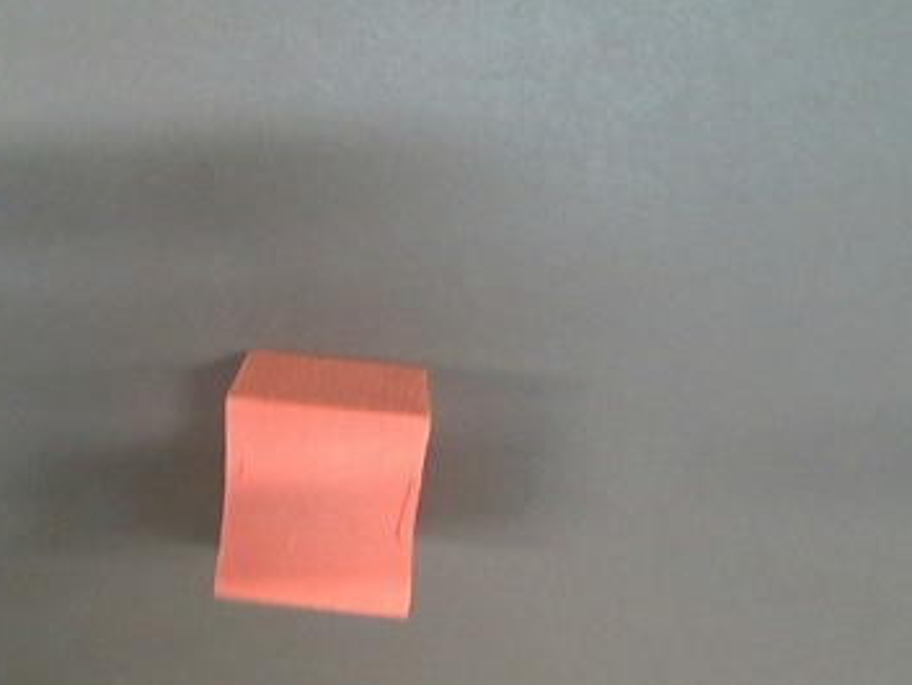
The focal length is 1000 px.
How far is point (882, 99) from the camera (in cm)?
30.5
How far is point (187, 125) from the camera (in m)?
0.311
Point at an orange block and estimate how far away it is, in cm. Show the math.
Location: (324, 432)
Opposite edges: (307, 605), (333, 361)
Apparent size = sqrt((333 - 307)**2 + (605 - 361)**2) = 245 px
True size ~ 7.8 cm
Depth = focal length * true size / apparent size = 1000 * 7.8 / 245 = 31.8 cm
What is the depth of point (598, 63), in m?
0.303
